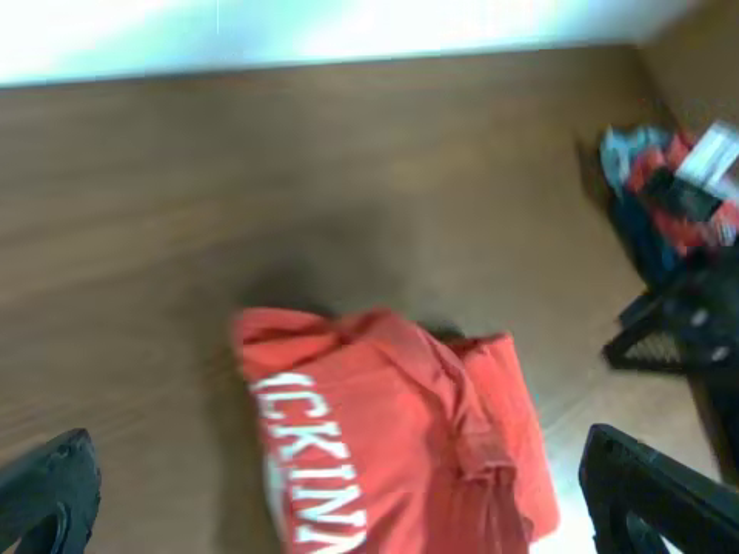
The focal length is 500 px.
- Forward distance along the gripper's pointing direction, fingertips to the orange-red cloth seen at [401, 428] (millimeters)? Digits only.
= 196
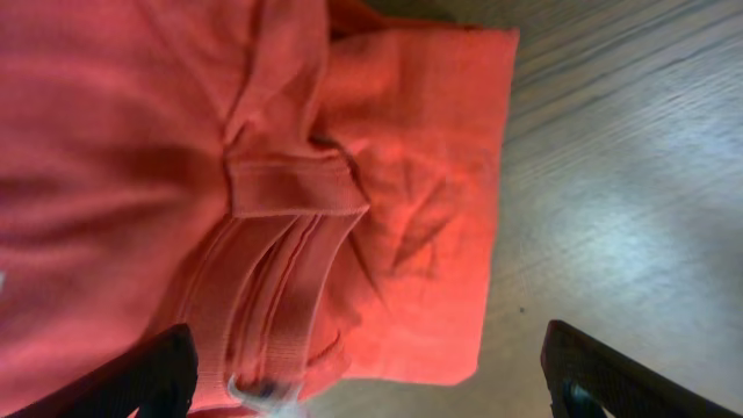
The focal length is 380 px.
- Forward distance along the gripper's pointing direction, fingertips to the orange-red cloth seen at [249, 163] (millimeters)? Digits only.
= 81
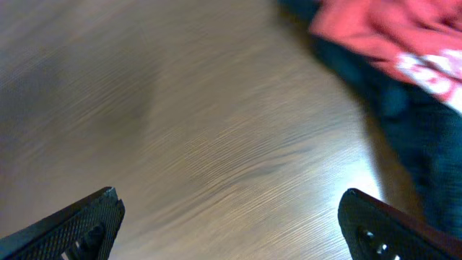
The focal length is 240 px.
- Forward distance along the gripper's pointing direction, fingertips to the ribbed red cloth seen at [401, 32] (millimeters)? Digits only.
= 156
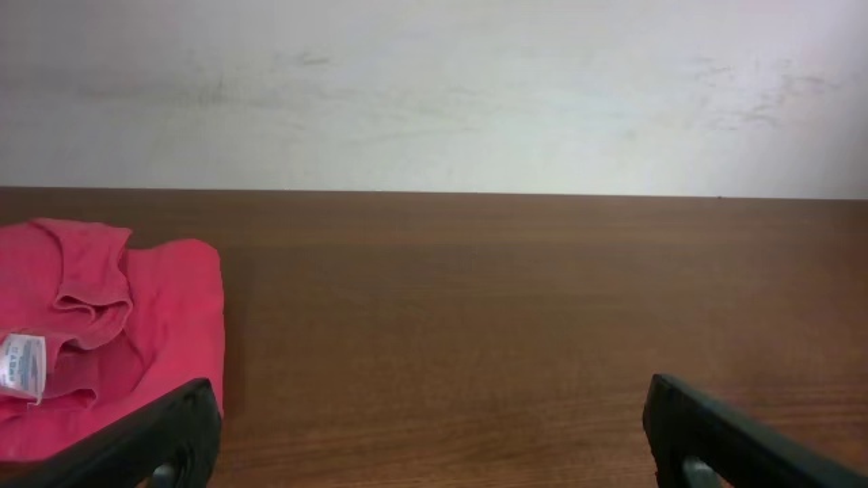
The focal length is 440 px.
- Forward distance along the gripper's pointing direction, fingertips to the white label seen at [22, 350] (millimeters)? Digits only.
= 130
